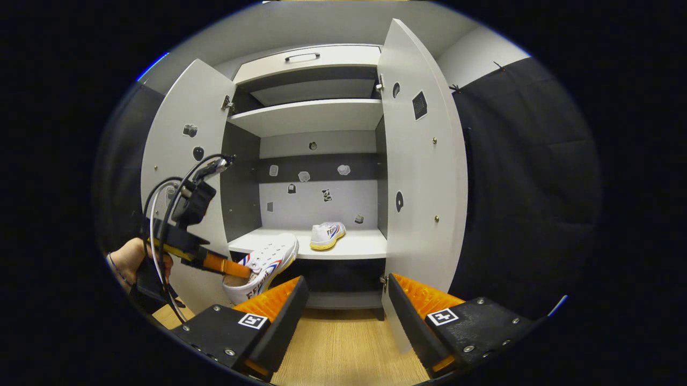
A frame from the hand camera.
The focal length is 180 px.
[request] Camera-to-spot at (330, 194) range (metres)? No need to be exact. Reply in plain English.
[reply] About 0.70 meters from the camera.
[request] Camera-to-spot at (245, 246) range (metres)? No need to be exact. Reply in plain English.
[reply] About 0.43 meters from the camera.
[request] Camera-to-spot at (475, 178) range (metres)? No need to be exact. Reply in plain English.
[reply] About 0.80 meters from the camera.
[request] Camera-to-spot at (475, 259) range (metres)? No need to be exact. Reply in plain English.
[reply] About 0.74 meters from the camera.
[request] Camera-to-spot at (219, 103) range (metres)? No need to be exact. Reply in plain English.
[reply] About 0.32 meters from the camera.
[request] Camera-to-spot at (344, 252) range (metres)? No need to be exact. Reply in plain English.
[reply] About 0.44 meters from the camera.
[request] Tell me how far into the scene the spot at (463, 202) sits, measured from the camera. I need it in metres. No need to be exact. Reply in plain English.
[reply] 0.14 meters, roughly.
